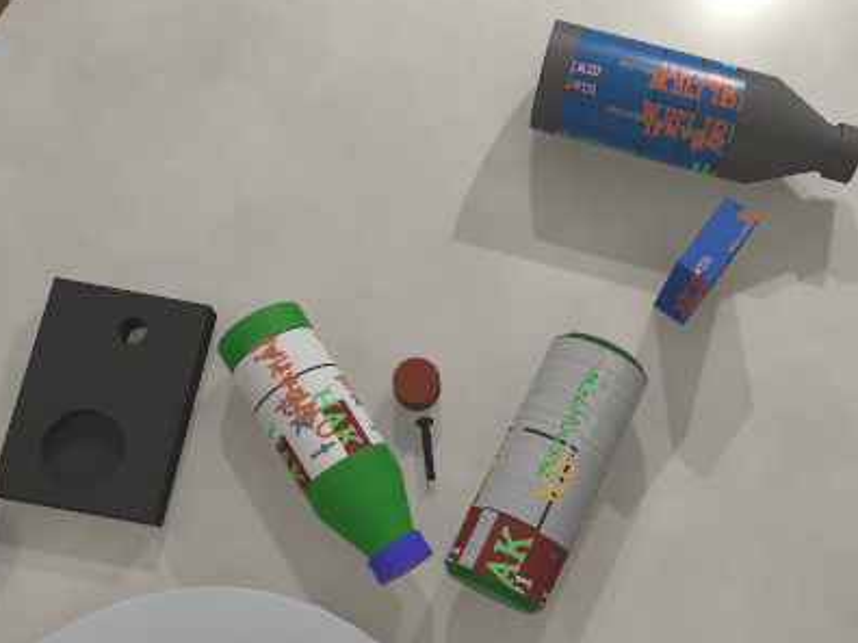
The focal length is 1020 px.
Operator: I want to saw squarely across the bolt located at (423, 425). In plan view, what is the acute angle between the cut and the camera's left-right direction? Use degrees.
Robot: 3
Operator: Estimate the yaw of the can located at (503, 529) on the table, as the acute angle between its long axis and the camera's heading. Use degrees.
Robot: 30
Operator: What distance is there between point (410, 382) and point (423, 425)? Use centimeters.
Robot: 2.4
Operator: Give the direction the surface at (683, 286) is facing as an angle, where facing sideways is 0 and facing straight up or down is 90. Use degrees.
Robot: 0
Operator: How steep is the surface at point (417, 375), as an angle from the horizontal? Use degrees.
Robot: 0
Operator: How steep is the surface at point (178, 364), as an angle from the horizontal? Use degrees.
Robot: 0
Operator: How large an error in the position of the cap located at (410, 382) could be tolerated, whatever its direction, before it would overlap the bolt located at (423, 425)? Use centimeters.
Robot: 0.5
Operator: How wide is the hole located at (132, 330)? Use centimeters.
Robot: 1.4
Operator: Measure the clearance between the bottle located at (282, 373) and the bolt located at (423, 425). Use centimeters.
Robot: 1.5
